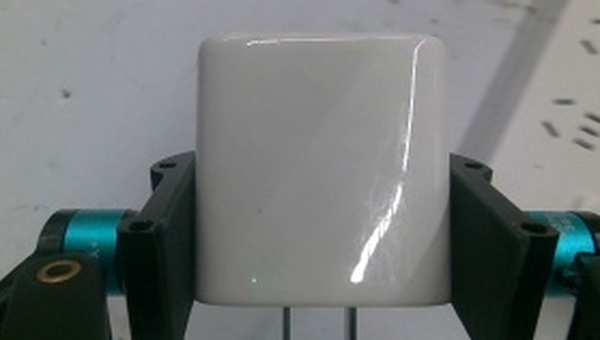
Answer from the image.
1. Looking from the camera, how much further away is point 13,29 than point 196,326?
My estimate is 33 mm.
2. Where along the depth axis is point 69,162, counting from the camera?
Looks like 225 mm.
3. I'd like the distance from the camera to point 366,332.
I'd say 208 mm.
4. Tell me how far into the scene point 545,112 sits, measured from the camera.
Looks like 201 mm.
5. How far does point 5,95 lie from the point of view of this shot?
About 233 mm.
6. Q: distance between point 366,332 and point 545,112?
My estimate is 121 mm.
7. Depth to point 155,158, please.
Roughly 226 mm from the viewpoint.
